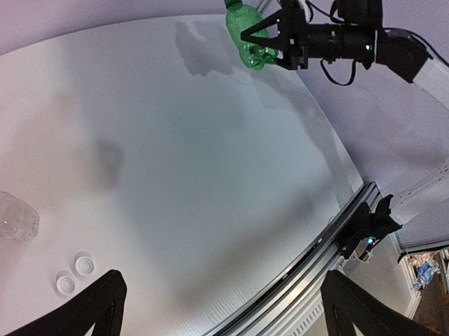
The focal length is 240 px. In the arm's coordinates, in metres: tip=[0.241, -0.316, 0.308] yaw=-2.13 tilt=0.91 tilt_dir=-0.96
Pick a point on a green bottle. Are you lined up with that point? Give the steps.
Green bottle: pixel (242, 17)
Spot straight below the gripper: (136, 260)
Error right in the image ≈ 0.080 m
Error up in the image ≈ 0.365 m
Image right, in the arm's axes = (cos(yaw), sin(yaw)) = (cos(-2.13), sin(-2.13)) = (-0.531, -0.848)
Image up, in the arm's axes = (-sin(yaw), cos(yaw)) = (0.848, -0.531)
Move = error right · image right + error up · image up = 0.080 · (-0.531, -0.848) + 0.365 · (0.848, -0.531) = (0.267, -0.262) m
New position = tip + move = (0.241, -0.316) + (0.267, -0.262) = (0.508, -0.578) m
Length of the move = √(0.267² + (-0.262)²) = 0.374 m
Lined up (within 0.02 m)? 0.374 ≥ 0.02, so no
